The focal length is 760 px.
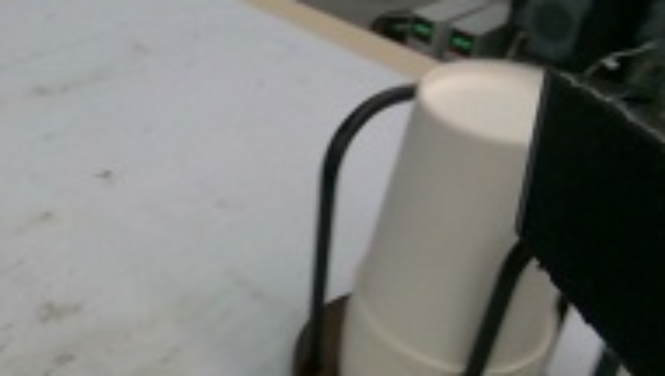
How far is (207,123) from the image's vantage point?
0.505 meters

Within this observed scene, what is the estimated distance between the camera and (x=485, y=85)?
0.857 ft

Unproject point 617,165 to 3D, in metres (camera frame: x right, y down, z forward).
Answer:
(0.032, -0.003, 0.096)

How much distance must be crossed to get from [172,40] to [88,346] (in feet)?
1.088

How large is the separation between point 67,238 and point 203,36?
269 millimetres

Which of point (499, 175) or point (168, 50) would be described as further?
point (168, 50)

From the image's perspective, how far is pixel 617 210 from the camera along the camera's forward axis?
0.097 m

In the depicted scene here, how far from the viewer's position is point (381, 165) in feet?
1.592

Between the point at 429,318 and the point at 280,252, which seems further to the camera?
the point at 280,252

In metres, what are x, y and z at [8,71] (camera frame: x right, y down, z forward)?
(-0.246, -0.089, 0.540)

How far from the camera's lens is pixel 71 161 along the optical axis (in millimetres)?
454

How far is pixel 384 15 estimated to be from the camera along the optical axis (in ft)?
7.733

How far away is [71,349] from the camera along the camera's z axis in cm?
33.6

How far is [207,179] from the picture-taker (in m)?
0.453

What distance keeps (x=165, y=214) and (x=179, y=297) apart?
6.7 centimetres

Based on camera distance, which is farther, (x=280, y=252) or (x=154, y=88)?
(x=154, y=88)

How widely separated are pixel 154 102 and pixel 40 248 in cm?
16.7

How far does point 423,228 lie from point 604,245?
0.533 ft

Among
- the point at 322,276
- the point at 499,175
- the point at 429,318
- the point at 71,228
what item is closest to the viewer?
the point at 499,175

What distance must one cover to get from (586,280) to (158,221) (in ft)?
1.115

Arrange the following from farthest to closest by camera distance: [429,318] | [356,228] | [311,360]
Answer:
1. [356,228]
2. [311,360]
3. [429,318]

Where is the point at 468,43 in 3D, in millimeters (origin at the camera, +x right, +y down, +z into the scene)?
(322, -361, 1981)

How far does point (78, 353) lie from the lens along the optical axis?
335 millimetres
